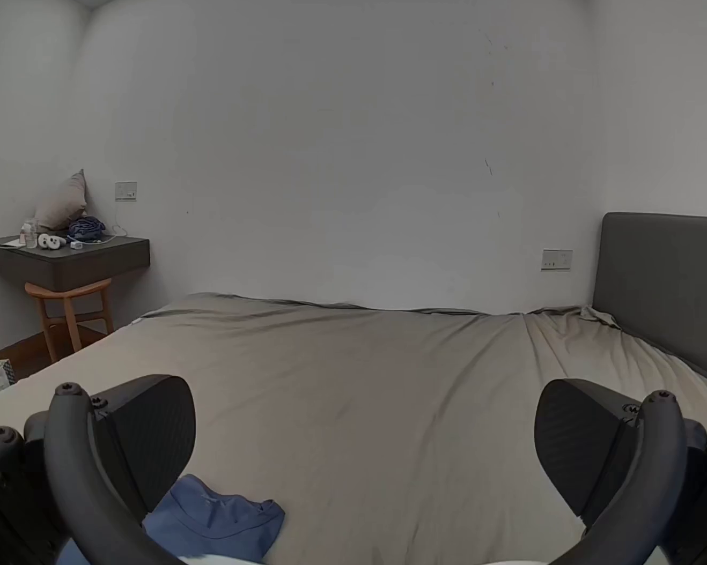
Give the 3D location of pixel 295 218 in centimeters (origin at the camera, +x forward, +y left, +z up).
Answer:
(127.4, 24.9, 26.8)

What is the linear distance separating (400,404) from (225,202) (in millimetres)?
1114

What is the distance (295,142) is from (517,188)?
996mm

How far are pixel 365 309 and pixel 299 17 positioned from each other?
1.40m

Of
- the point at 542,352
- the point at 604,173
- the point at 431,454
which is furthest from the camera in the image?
the point at 604,173

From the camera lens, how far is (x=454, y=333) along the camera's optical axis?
108.7cm

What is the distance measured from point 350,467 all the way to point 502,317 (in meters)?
1.01

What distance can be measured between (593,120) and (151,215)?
2273 mm

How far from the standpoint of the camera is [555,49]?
3.102 feet

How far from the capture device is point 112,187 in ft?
4.26

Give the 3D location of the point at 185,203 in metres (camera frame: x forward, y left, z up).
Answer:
(1.294, 0.814, 0.352)

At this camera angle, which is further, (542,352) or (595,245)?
(595,245)

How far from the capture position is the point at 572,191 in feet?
3.73

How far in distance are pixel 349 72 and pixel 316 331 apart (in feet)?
3.51

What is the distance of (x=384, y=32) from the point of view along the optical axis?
3.357ft

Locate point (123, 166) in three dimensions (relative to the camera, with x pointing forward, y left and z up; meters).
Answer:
(1.267, 1.264, 0.567)

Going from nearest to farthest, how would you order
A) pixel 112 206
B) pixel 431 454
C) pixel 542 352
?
pixel 431 454, pixel 542 352, pixel 112 206

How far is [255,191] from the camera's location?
125.7 cm

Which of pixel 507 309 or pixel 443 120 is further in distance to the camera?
pixel 507 309

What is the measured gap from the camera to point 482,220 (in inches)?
47.76

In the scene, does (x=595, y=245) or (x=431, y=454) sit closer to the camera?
(x=431, y=454)

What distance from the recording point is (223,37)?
1.06 meters

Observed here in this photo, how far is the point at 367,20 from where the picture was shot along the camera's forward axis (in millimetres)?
1010
